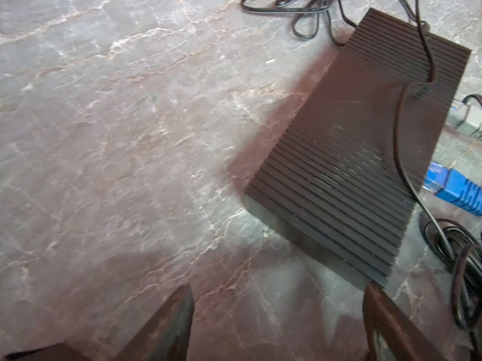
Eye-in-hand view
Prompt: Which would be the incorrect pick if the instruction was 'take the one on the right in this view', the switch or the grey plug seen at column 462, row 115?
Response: The switch

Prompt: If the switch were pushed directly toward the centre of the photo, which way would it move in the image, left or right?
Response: Left

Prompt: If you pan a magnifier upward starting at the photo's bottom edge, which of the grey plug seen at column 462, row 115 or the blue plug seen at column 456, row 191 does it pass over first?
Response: The blue plug

